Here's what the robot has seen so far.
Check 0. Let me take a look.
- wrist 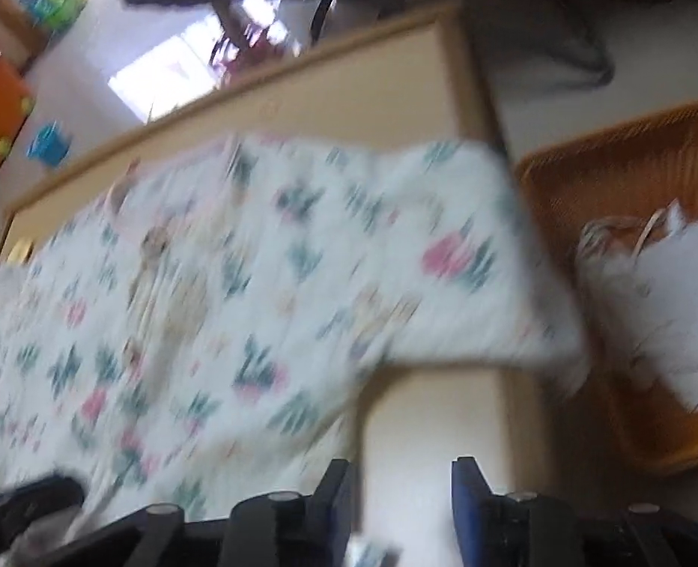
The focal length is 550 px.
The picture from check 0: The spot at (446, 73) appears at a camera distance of 34 cm.
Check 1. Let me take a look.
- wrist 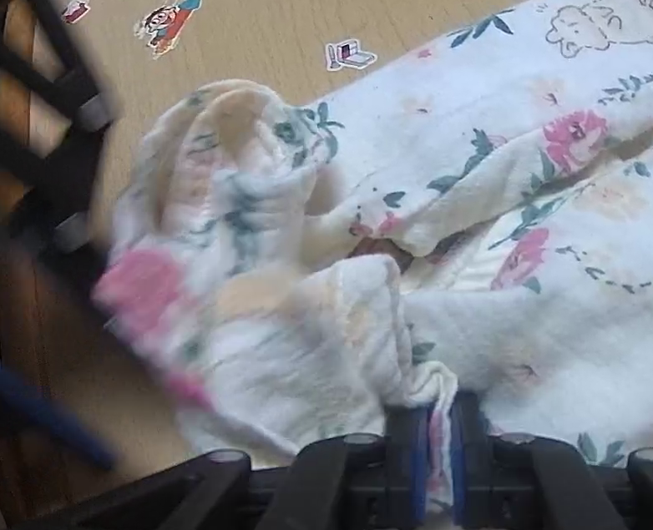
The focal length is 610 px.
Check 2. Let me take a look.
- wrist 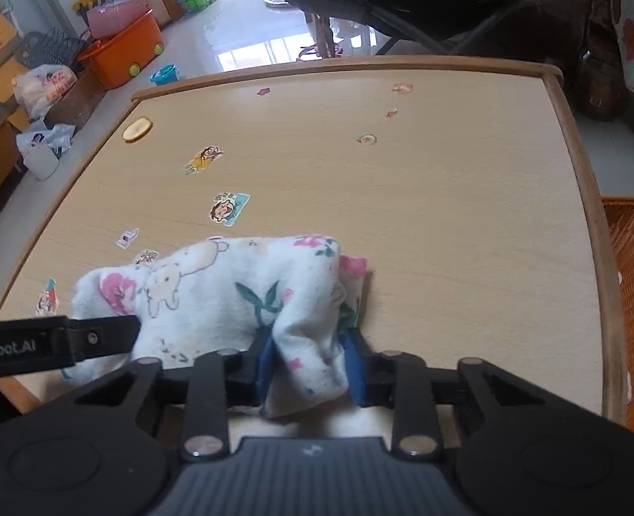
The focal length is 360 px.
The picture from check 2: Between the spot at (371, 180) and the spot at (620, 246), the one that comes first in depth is the spot at (371, 180).
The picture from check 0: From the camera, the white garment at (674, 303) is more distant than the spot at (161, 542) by 55 cm.
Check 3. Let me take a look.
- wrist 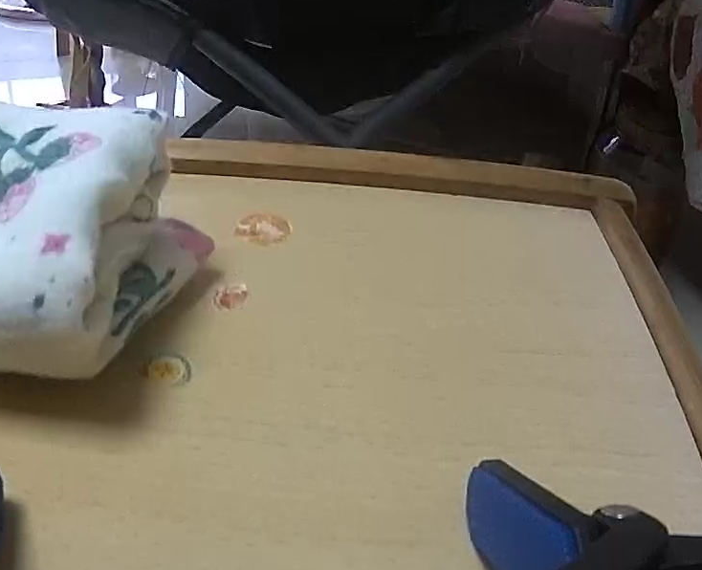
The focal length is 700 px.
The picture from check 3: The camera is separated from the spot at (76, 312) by 15 cm.
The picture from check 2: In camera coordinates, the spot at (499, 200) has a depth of 20 cm.
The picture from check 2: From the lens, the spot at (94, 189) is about 32 cm away.
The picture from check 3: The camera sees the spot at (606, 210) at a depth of 28 cm.
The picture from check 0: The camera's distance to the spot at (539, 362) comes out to 22 cm.
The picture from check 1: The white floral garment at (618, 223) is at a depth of 15 cm.
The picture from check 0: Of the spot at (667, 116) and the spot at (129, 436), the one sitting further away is the spot at (667, 116).
